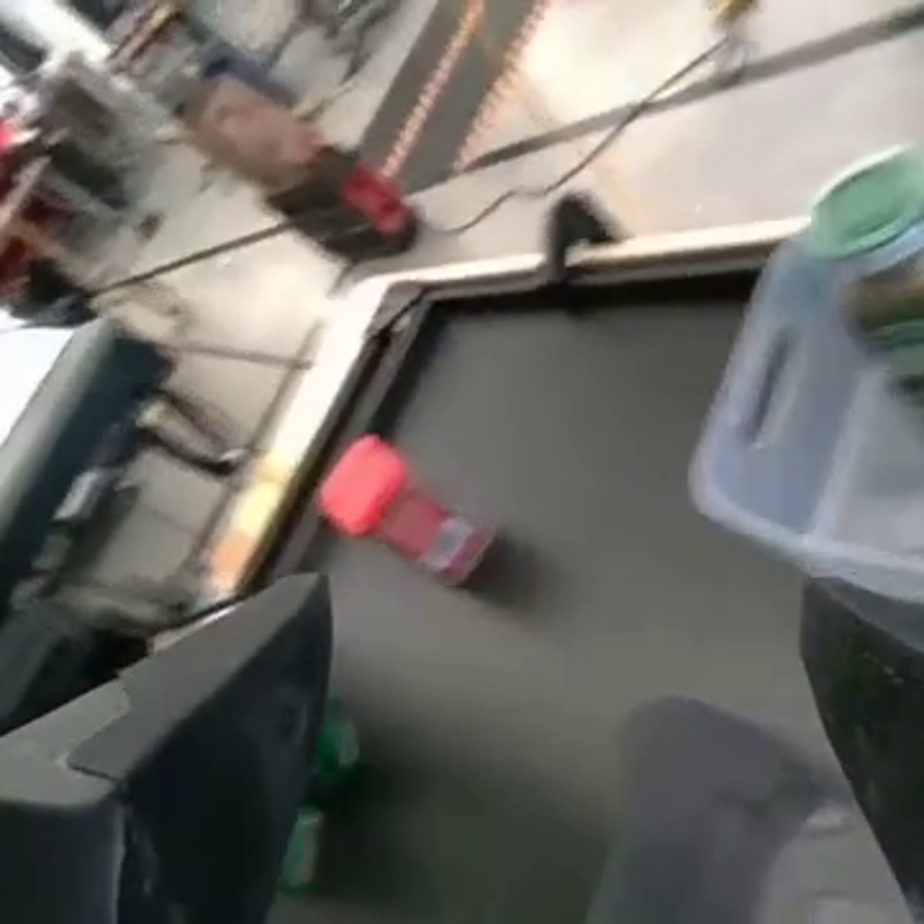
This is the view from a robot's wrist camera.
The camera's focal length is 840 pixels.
Operator: Suppose a check flags an error unless the green lid sits right of the gripper from the camera's view. Would the check pass?
Robot: yes
Operator: If the gripper is at the image centre, which way, left or right, must it move in the image to reach the green lid?
Robot: right
Operator: After spinning the image a full circle, would the green-lidded jar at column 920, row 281 lie left or right of centre?
Robot: right
Operator: Seen from the wrist camera, if the arm fetches the green-lidded jar and brings it back to the gripper's starting point, is the trip out a move to the left?
Robot: no
